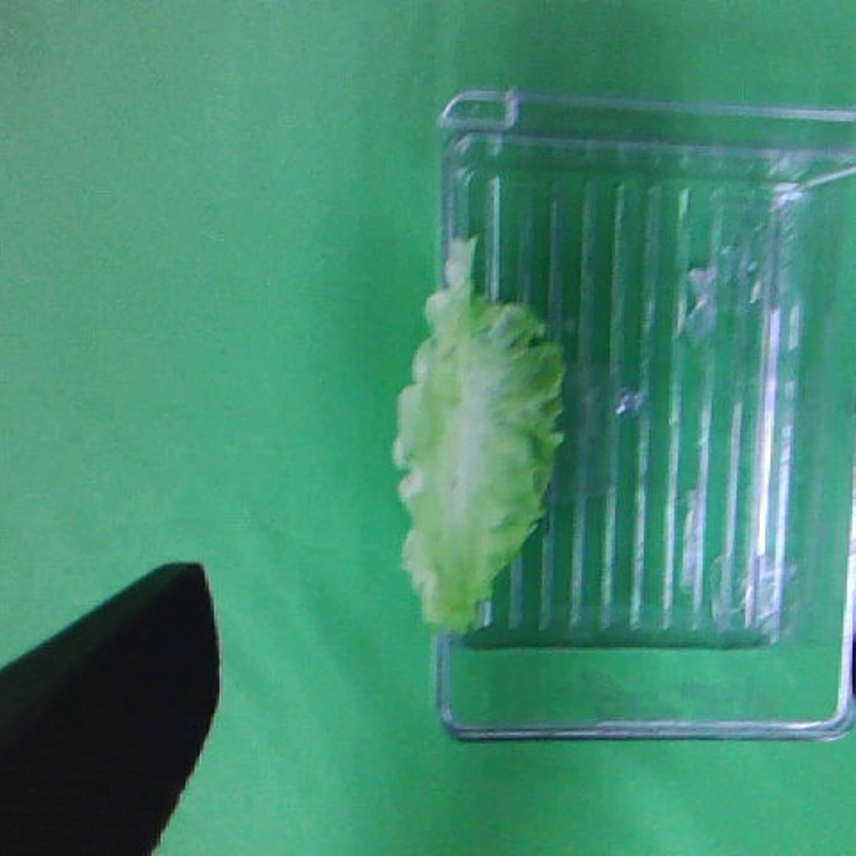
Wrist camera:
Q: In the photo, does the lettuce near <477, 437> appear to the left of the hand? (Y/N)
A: Y
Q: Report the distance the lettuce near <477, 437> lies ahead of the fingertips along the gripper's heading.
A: Estimated 169 millimeters.
